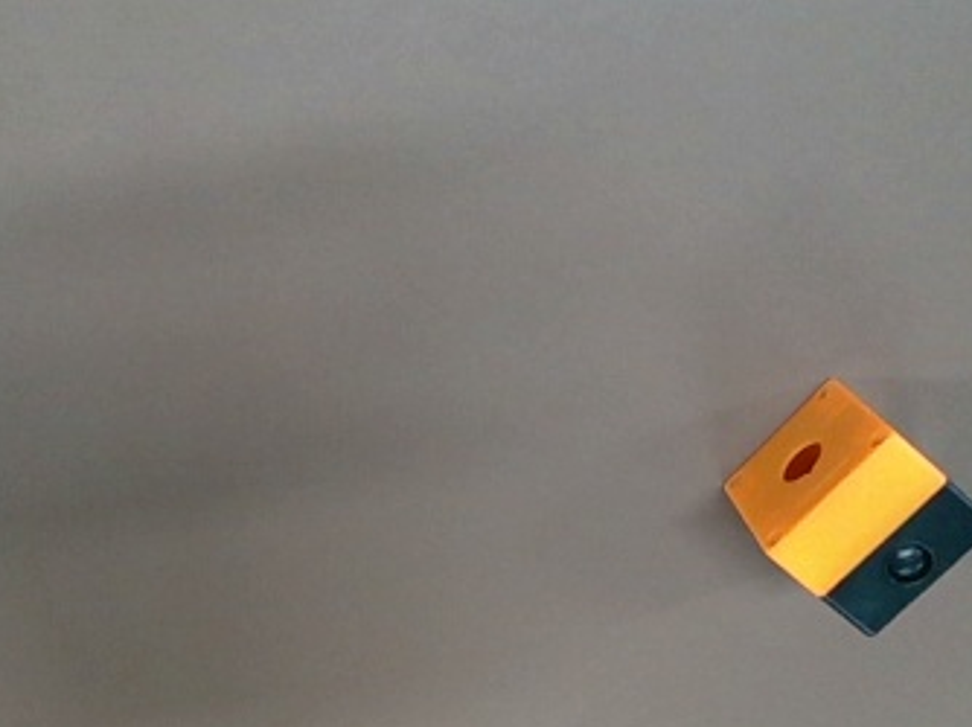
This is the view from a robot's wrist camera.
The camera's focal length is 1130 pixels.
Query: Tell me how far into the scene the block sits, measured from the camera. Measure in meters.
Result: 0.455
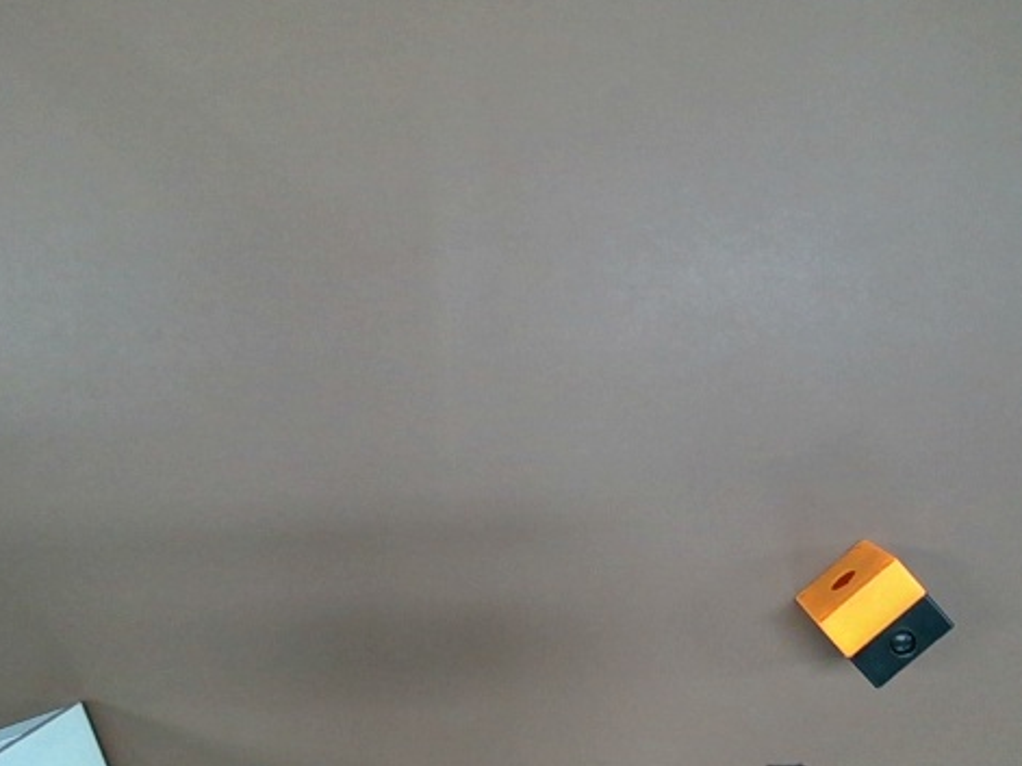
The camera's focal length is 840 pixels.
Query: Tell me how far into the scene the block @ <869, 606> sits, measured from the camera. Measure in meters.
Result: 0.579
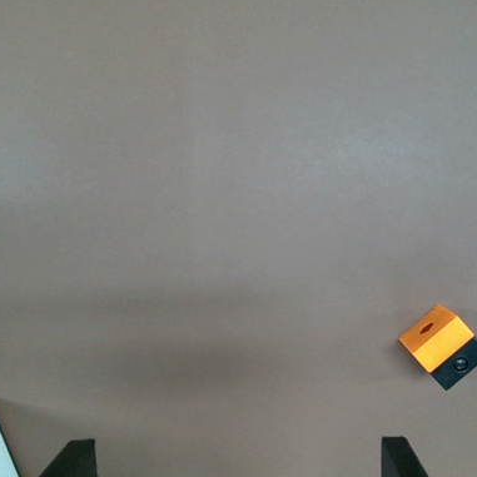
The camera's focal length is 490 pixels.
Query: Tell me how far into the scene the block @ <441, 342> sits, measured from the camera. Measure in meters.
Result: 0.578
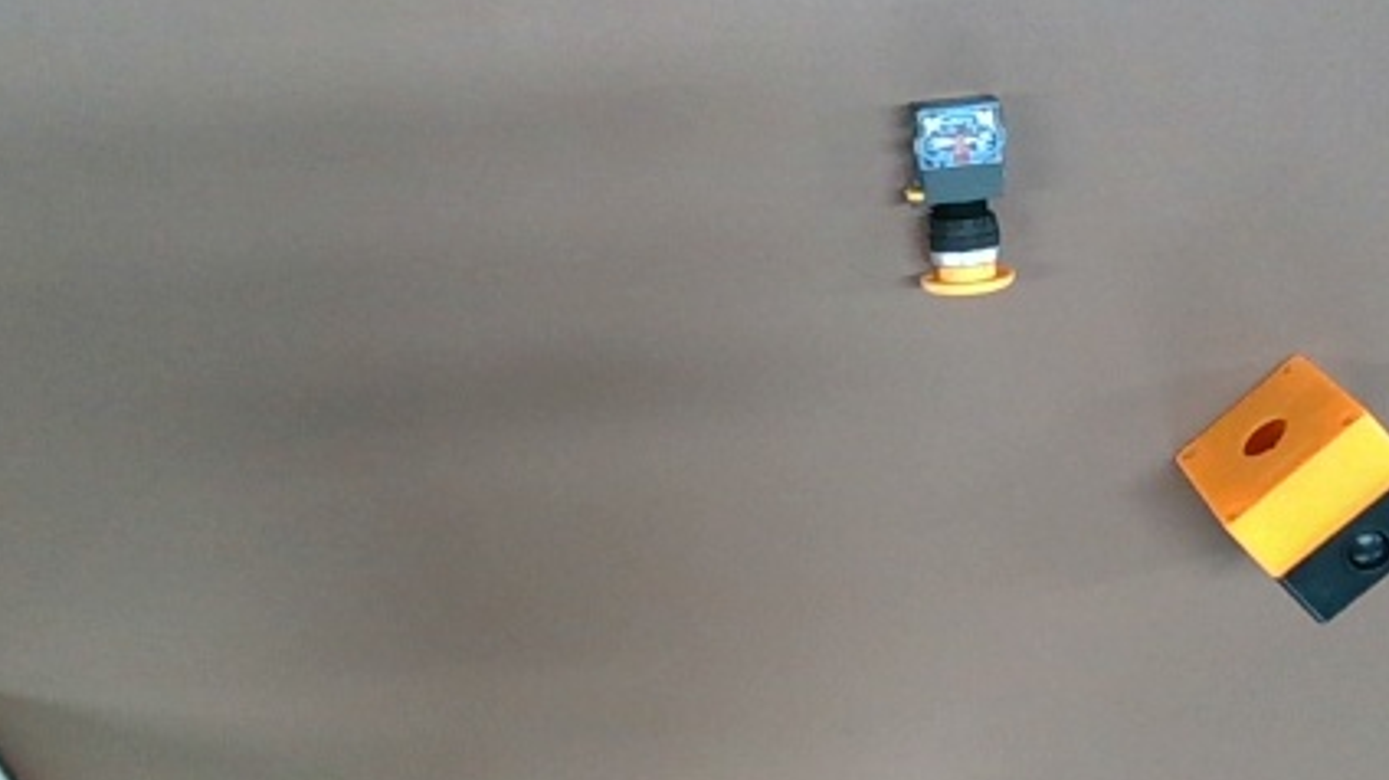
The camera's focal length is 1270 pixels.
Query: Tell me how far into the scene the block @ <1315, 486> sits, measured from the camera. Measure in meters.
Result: 0.497
